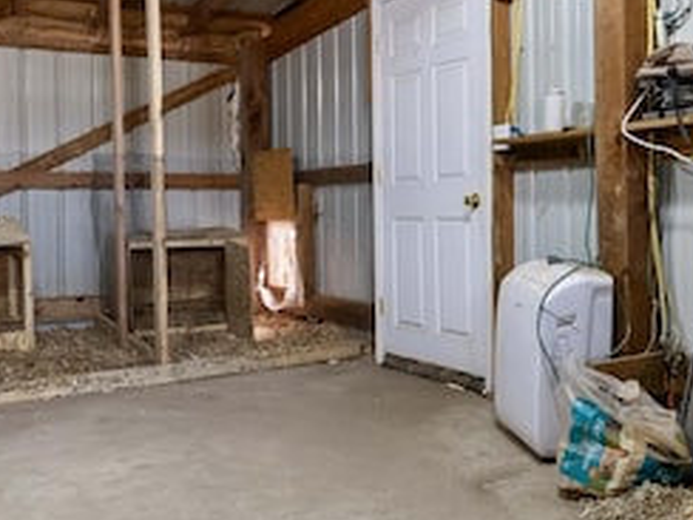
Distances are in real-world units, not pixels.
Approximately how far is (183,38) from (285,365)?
3.29m

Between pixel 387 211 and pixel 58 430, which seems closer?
pixel 58 430

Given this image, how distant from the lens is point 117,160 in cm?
524

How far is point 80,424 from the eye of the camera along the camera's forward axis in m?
3.60

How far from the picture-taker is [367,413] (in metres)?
3.74

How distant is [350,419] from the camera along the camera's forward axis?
11.9 feet

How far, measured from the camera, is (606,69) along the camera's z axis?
3199mm

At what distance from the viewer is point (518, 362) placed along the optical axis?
10.4 feet

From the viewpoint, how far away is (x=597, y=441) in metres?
2.62

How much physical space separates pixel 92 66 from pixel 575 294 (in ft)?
15.8

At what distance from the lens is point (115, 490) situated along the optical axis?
108 inches

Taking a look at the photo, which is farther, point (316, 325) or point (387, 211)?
point (316, 325)

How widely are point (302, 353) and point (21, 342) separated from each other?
1814mm

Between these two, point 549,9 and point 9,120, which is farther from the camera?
point 9,120

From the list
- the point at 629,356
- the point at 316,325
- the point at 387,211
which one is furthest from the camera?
the point at 316,325

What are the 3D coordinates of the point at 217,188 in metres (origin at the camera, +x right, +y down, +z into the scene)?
(-1.14, -0.63, 6.78)

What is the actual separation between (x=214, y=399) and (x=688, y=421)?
234 cm

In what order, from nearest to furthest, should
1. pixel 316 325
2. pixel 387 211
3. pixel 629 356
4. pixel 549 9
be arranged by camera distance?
pixel 629 356
pixel 549 9
pixel 387 211
pixel 316 325

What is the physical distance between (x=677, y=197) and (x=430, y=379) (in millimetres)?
1916

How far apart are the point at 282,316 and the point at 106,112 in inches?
88.1

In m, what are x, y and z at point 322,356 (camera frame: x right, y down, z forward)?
(-0.15, 0.64, 5.01)

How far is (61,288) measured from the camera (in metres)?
6.13

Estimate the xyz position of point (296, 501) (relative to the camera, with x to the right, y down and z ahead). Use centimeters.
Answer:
(-17, 83, 262)
